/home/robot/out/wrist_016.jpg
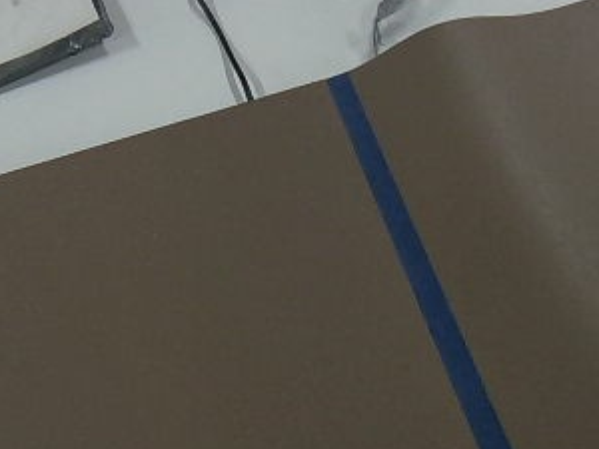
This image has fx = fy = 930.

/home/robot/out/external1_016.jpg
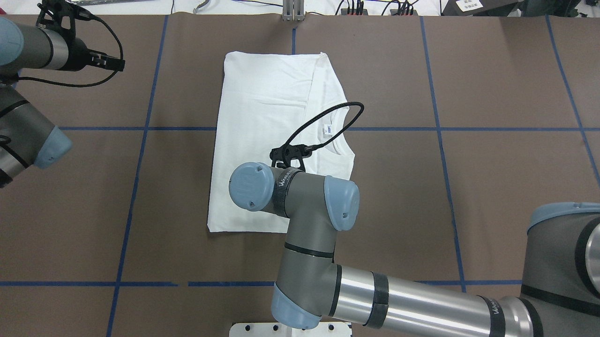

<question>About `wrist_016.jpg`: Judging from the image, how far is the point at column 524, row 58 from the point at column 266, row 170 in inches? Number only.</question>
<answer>4.7</answer>
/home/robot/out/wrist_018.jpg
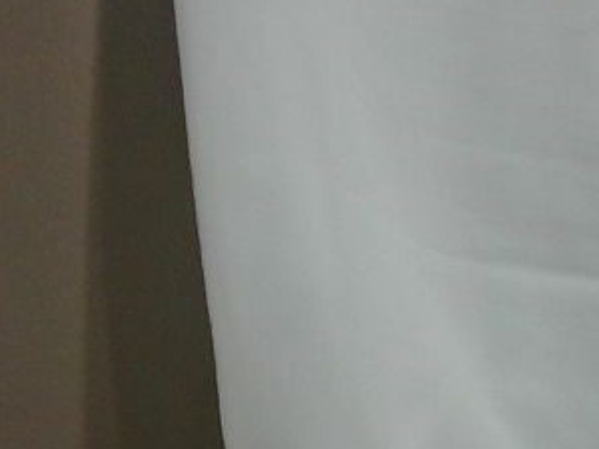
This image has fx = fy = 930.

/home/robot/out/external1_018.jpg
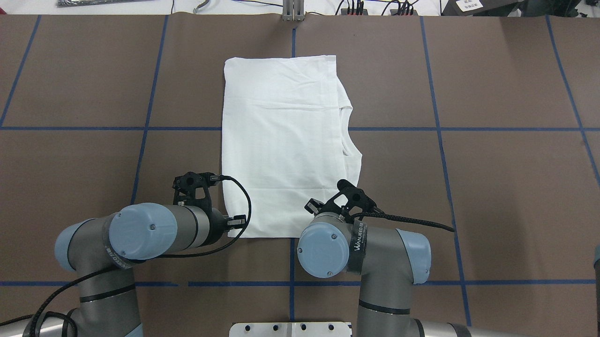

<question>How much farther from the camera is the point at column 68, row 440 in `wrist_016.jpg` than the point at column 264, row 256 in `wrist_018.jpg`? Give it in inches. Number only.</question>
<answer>5.2</answer>
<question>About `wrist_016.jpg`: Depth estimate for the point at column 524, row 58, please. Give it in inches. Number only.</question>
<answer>15.7</answer>
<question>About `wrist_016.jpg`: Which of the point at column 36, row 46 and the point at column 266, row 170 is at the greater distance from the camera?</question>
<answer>point at column 36, row 46</answer>
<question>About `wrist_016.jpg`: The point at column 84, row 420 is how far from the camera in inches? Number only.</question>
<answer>13.0</answer>
